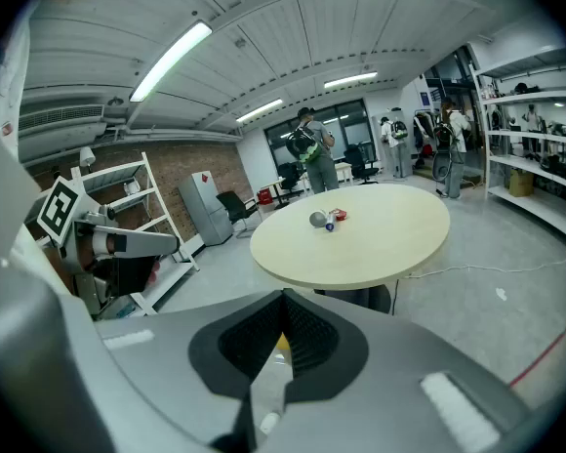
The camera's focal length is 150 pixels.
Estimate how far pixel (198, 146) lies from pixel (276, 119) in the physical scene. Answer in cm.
My estimate is 280.9 centimeters.
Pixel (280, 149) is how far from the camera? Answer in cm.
Pixel (280, 149) sits about 504.3 centimeters away.
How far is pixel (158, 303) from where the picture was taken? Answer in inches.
I'd say 64.9 inches.
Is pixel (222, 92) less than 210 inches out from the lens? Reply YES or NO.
YES
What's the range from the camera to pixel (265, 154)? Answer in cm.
Maybe 509.3 centimeters.
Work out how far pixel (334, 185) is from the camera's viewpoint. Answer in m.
Pixel (334, 185) sits about 2.106 meters away.
